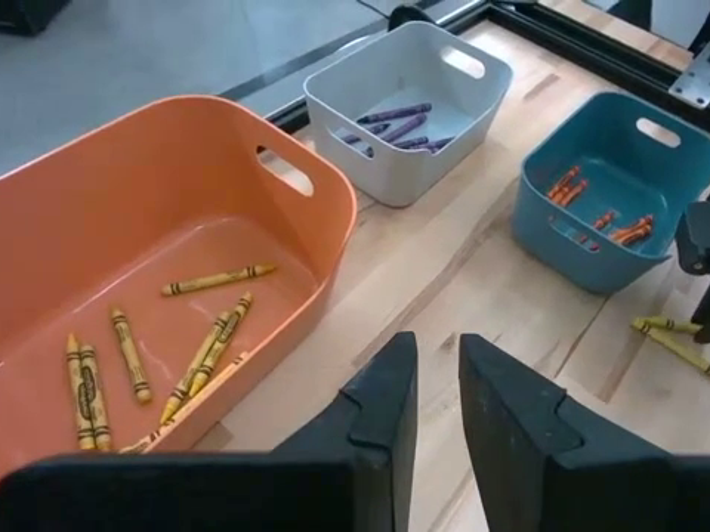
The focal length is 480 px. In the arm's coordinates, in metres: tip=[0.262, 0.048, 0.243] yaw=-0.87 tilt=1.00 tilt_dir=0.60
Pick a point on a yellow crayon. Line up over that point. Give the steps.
Yellow crayon: at (173, 288)
Spot straight below the gripper: below the picture
Error right in the picture ≈ -0.157 m
Error up in the picture ≈ 0.170 m
Picture right, in the arm's axes = (cos(yaw), sin(yaw)) = (cos(-0.87), sin(-0.87)) = (0.645, -0.764)
Picture up, in the arm's axes = (-sin(yaw), cos(yaw)) = (0.764, 0.645)
Move = error right × picture right + error up × picture up = -0.157 × (0.645, -0.764) + 0.170 × (0.764, 0.645) = (0.029, 0.230) m
Target = tip + move = (0.262, 0.048) + (0.029, 0.230) = (0.291, 0.278) m
Distance to move = √(0.029² + 0.230²) = 0.232 m
Lined up already (within 0.02 m)? 0.232 ≥ 0.02, so no
